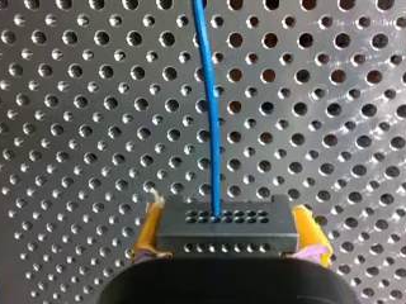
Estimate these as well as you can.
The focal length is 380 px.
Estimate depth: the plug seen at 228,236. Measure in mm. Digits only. 105
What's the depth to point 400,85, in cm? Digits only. 21.8
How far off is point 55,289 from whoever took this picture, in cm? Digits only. 32.7
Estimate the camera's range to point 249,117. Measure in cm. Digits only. 24.1
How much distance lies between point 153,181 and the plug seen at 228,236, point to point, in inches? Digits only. 6.7
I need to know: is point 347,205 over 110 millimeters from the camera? yes
